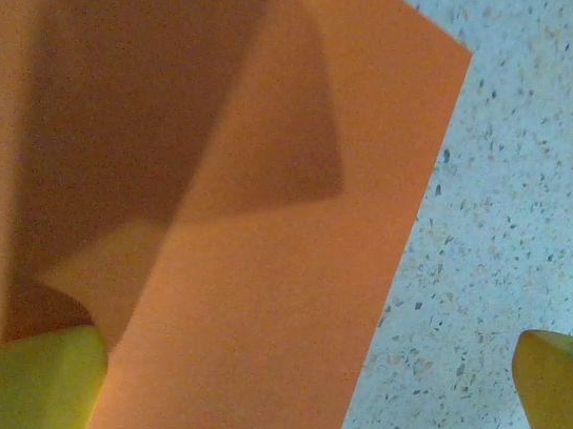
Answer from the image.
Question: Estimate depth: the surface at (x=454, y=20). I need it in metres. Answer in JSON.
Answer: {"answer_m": 0.125}

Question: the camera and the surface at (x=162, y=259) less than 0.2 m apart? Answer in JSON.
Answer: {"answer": true}

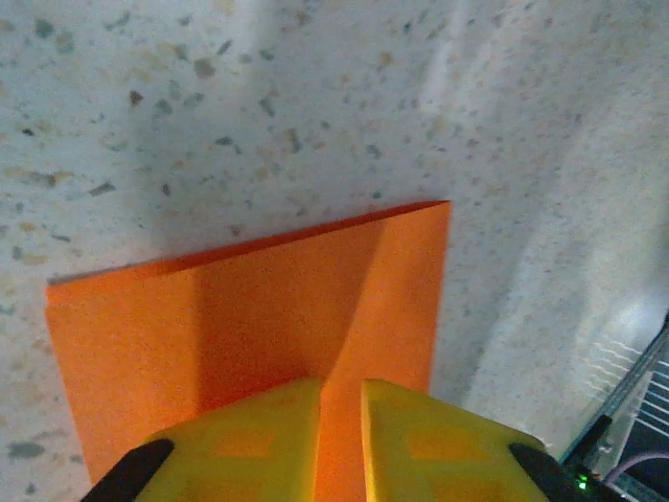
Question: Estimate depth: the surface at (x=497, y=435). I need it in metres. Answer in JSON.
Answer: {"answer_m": 0.065}

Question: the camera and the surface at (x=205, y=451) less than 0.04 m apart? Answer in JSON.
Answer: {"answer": false}

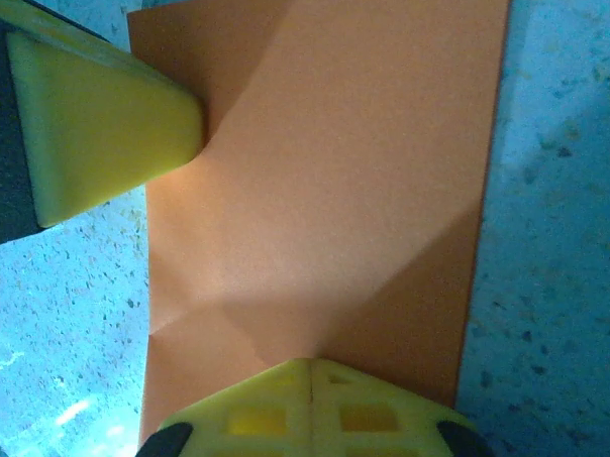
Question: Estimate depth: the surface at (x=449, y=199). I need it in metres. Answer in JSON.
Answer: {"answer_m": 0.067}

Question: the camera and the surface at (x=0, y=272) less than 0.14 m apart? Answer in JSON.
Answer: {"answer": false}

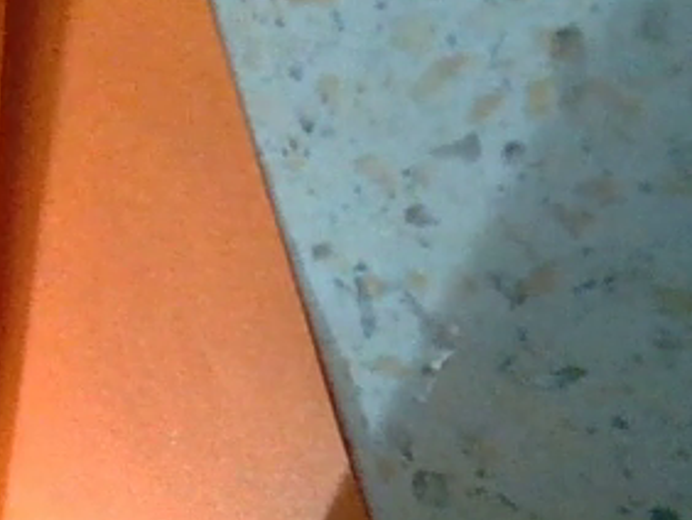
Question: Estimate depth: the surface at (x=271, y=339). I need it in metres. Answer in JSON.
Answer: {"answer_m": 0.077}

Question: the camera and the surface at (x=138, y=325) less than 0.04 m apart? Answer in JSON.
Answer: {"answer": false}

